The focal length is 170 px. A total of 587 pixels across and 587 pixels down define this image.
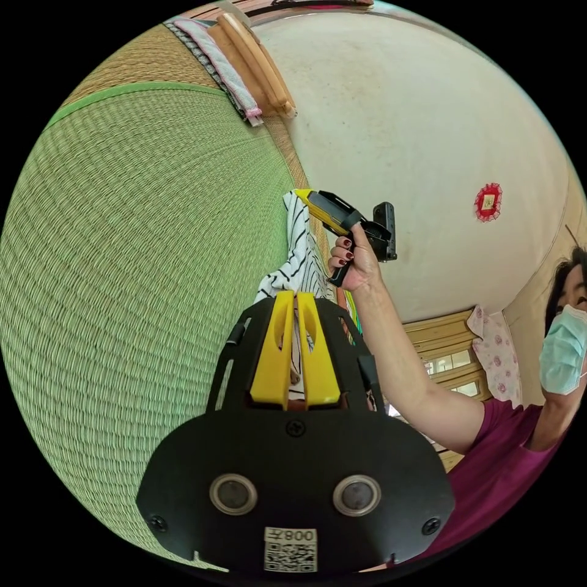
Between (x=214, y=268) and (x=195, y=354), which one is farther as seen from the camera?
(x=214, y=268)

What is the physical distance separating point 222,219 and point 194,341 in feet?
0.396

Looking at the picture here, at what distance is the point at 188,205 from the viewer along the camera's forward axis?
113 millimetres

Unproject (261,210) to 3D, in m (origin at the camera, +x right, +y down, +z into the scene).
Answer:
(-0.053, -0.137, 0.243)

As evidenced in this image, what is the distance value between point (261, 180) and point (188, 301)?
256 mm

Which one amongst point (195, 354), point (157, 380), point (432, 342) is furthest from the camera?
point (432, 342)

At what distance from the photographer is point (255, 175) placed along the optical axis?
234 mm

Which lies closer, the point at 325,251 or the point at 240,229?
the point at 240,229

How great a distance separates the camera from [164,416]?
0.221 ft

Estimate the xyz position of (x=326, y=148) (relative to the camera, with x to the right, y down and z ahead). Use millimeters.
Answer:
(131, -626, 553)

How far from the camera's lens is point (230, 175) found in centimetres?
17.2

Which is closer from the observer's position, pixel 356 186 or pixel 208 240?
pixel 208 240

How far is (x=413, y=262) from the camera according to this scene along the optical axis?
3.461 ft

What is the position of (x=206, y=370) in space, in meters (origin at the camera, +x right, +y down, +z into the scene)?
(-0.066, 0.053, 0.110)

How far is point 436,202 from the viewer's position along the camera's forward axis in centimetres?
66.3

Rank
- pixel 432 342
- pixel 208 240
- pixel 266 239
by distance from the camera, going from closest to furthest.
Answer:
pixel 208 240 → pixel 266 239 → pixel 432 342

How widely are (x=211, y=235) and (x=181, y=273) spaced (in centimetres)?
5.2

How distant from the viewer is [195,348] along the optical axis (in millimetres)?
106

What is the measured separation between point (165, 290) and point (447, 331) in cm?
240.1

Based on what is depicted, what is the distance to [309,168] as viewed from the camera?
2.073 feet

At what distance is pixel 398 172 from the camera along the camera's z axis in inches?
23.13

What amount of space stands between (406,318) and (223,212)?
2161 millimetres

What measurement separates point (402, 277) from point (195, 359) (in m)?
1.436
